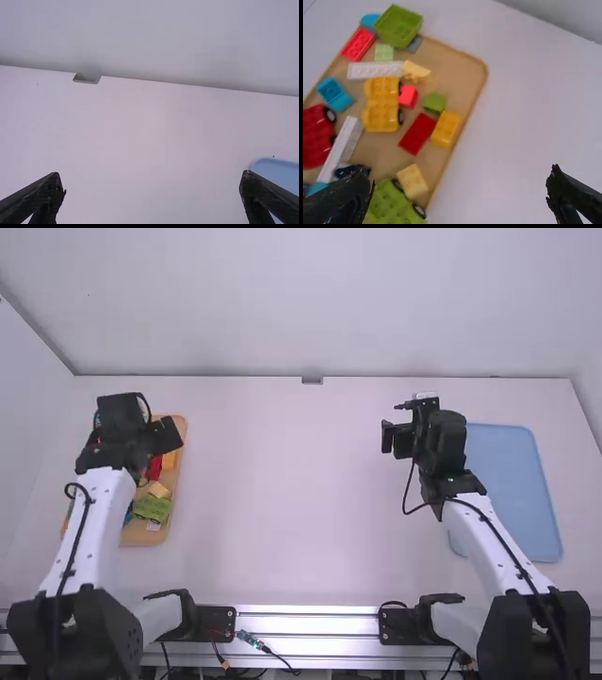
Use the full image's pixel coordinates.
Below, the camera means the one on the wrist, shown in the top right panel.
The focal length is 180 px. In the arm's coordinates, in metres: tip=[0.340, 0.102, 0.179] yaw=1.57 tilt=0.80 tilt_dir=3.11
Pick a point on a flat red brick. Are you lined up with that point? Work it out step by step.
Flat red brick: pixel (417, 133)
Where the gripper would land if lowered vertically: (453, 178)
Gap right in the picture ~ -0.058 m
Gap up in the picture ~ 0.069 m
Picture right, in the arm's axes = (cos(yaw), sin(yaw)) = (cos(1.57), sin(1.57)) = (0.001, 1.000)
Picture up, in the arm's axes = (-sin(yaw), cos(yaw)) = (-1.000, 0.001)
Move = gap right * picture right + gap up * picture up = -0.058 * (0.001, 1.000) + 0.069 * (-1.000, 0.001) = (-0.069, -0.058) m
New position = tip + move = (0.340, 0.102) + (-0.069, -0.058) = (0.271, 0.044) m
Distance to move = sqrt((-0.069)**2 + (-0.058)**2) = 0.090 m
Lined up (within 0.02 m)? 0.090 >= 0.02, so no
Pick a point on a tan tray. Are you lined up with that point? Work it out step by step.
Tan tray: pixel (464, 70)
Where the gripper would land if lowered vertically: (453, 178)
Gap right in the picture ~ 0.020 m
Gap up in the picture ~ 0.192 m
Picture right, in the arm's axes = (cos(yaw), sin(yaw)) = (cos(1.57), sin(1.57)) = (0.001, 1.000)
Picture up, in the arm's axes = (-sin(yaw), cos(yaw)) = (-1.000, 0.001)
Move = gap right * picture right + gap up * picture up = 0.020 * (0.001, 1.000) + 0.192 * (-1.000, 0.001) = (-0.192, 0.020) m
New position = tip + move = (0.340, 0.102) + (-0.192, 0.020) = (0.148, 0.122) m
Distance to move = sqrt((-0.192)**2 + 0.020**2) = 0.193 m
Lined up (within 0.02 m)? 0.193 >= 0.02, so no
